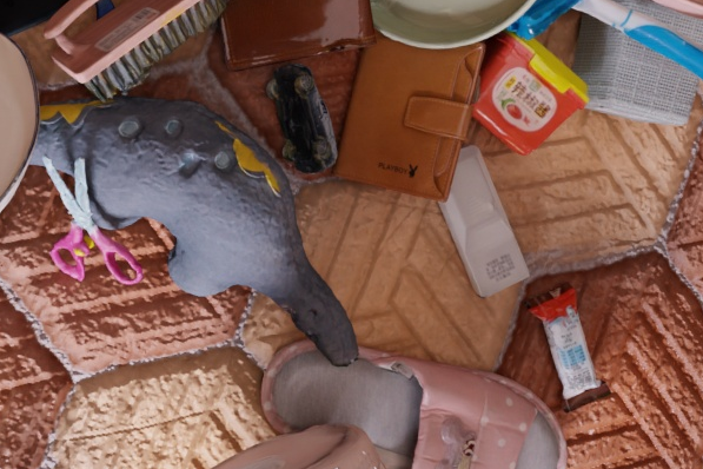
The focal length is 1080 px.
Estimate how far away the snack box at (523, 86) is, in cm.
89.4
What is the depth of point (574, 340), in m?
0.92
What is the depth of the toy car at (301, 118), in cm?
86.8
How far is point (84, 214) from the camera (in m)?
0.79
